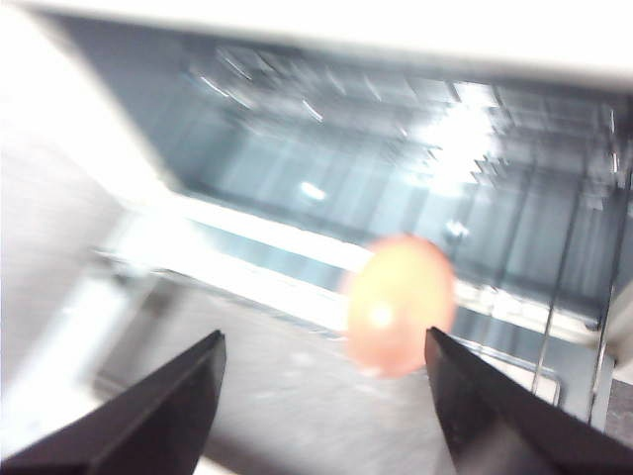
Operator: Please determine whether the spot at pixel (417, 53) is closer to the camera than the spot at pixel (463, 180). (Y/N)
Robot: Y
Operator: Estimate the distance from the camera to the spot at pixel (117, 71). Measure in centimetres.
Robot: about 23.8cm
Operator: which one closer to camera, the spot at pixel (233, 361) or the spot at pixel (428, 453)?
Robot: the spot at pixel (428, 453)
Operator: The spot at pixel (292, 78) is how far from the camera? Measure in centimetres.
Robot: about 31.4cm
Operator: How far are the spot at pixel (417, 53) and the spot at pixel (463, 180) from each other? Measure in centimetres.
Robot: about 19.5cm
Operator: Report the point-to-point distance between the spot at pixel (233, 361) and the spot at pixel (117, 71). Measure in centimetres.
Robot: about 18.1cm
